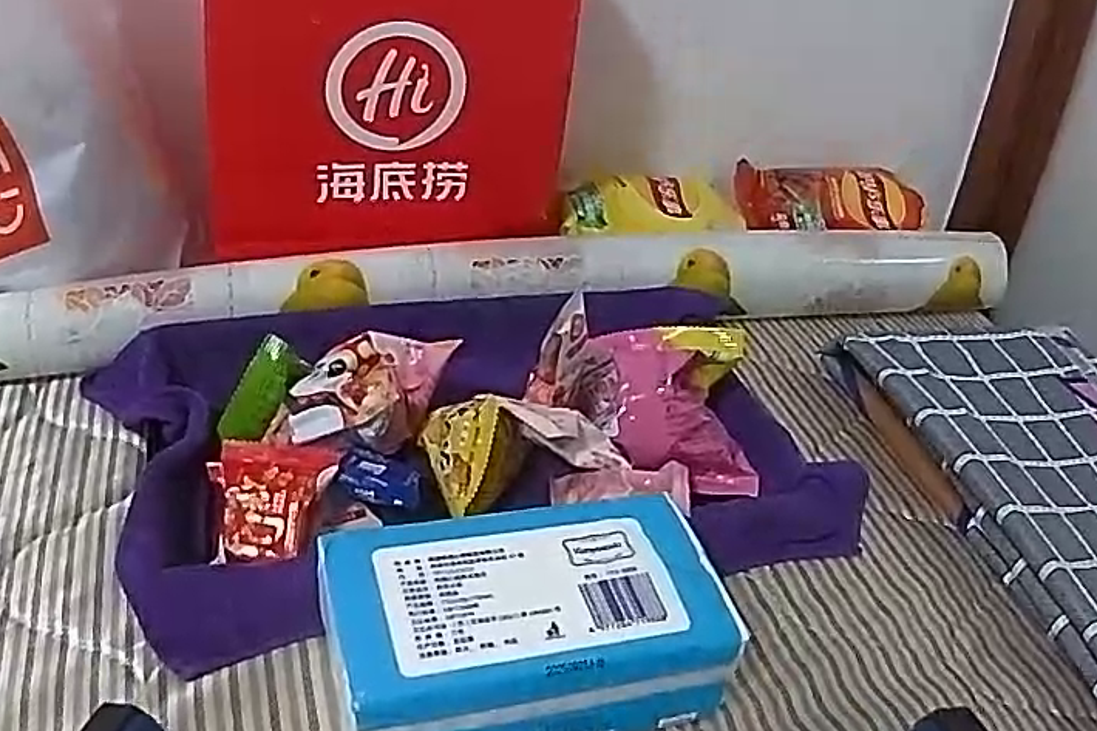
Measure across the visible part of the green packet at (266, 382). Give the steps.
Real span ~ 5.7 cm
Opposite edges: (227, 439), (290, 347)
Span in pixels = sqrt((290 - 227)**2 + (439 - 347)**2) = 112 px
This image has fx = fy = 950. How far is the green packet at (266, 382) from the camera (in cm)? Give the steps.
Depth = focal length * real span / span in pixels = 950 * 5.7 / 112 = 48.3 cm
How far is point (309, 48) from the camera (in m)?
0.501
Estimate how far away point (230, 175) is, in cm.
54.2
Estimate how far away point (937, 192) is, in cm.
84.5
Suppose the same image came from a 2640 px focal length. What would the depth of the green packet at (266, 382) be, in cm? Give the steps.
Depth = focal length * real span / span in pixels = 2640 * 5.7 / 112 = 134.4 cm
